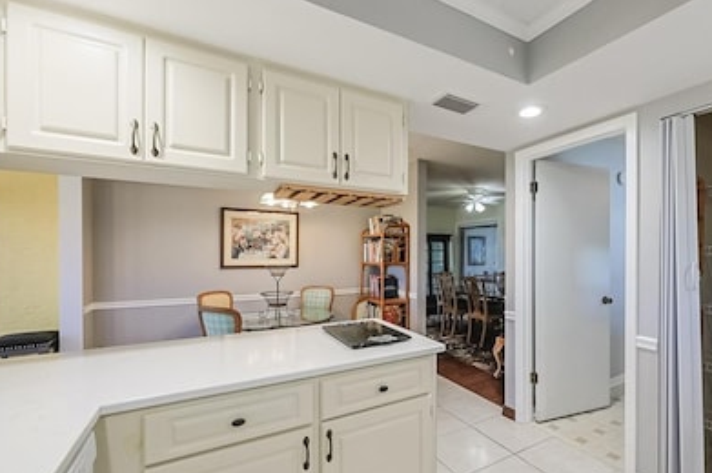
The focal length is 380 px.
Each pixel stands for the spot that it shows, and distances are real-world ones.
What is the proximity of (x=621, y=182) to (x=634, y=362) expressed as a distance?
2.07 m

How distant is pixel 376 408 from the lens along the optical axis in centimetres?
154

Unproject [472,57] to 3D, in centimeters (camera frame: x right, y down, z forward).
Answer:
(55, -79, 168)

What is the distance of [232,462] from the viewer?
52.0 inches

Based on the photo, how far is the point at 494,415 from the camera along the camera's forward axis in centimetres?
290

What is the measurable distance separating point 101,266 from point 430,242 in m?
6.21

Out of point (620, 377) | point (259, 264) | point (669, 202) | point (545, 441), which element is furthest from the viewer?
point (259, 264)

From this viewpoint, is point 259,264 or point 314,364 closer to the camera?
point 314,364

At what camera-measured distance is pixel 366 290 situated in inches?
205

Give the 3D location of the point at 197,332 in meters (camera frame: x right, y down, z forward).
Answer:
(-1.61, 1.06, 4.44)

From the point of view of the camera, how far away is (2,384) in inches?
55.1

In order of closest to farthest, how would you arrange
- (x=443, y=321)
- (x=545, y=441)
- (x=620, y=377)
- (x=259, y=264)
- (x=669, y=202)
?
(x=669, y=202) < (x=545, y=441) < (x=620, y=377) < (x=259, y=264) < (x=443, y=321)

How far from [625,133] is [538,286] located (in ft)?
3.97

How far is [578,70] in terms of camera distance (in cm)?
165

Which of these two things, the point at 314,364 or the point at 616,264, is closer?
the point at 314,364

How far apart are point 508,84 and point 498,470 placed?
86.7 inches

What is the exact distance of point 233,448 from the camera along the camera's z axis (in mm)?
1325

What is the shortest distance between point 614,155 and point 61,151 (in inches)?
150

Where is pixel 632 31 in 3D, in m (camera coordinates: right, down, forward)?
(1.07, -0.78, 1.34)

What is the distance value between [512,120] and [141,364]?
2297mm

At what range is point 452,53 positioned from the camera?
1.63 meters

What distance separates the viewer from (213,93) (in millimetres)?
1729
